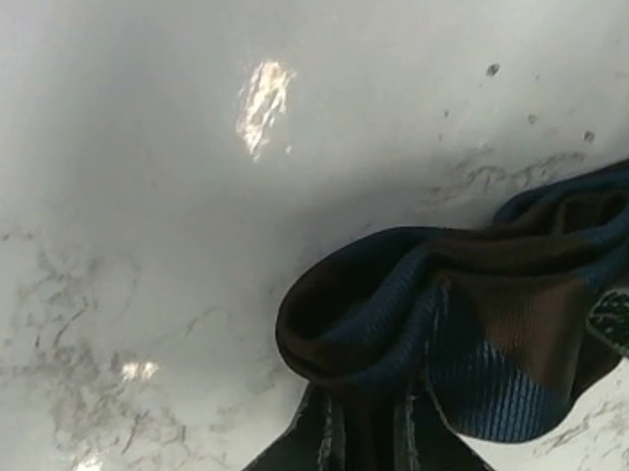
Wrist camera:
> For this image, is pixel <449, 106> less than 9 centimetres away from the camera? True or false?
False
> Compared to pixel <433, 462>, how much farther from the lens is pixel <102, 127>? [centimetres]
3.2
> I want to know how far pixel <465, 325> is from the camera. [centimetres]
13.6
> Please give distance of pixel <433, 462> from pixel <465, 325>. [centimetres]
5.0
> What's the camera depth reading for pixel <270, 314>? [centimetres]
14.6
> Tell me the distance from the viewpoint to pixel <117, 289>. [centimetres]
13.4
